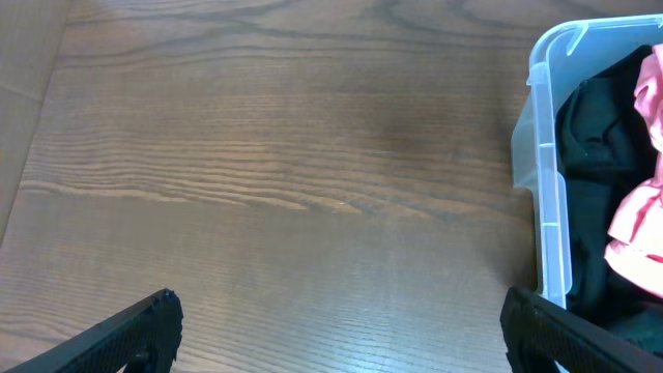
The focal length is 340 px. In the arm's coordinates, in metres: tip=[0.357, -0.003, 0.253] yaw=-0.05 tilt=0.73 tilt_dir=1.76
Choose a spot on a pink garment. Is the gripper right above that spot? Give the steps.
Pink garment: pixel (634, 252)
Where the gripper would land: (386, 282)
Offset right in the picture ≈ 0.176 m
Offset up in the picture ≈ 0.024 m
Picture right, in the arm's axes = (cos(yaw), sin(yaw)) = (cos(-0.05), sin(-0.05)) = (0.999, -0.050)
Picture up, in the arm's axes = (-sin(yaw), cos(yaw)) = (0.050, 0.999)
Move = offset right × picture right + offset up × picture up = 0.176 × (0.999, -0.050) + 0.024 × (0.050, 0.999) = (0.177, 0.015) m
Target = tip + move = (0.357, -0.003) + (0.177, 0.015) = (0.534, 0.012) m
Distance to move = √(0.177² + 0.015²) = 0.178 m
Lined up (within 0.02 m)? 0.178 ≥ 0.02, so no
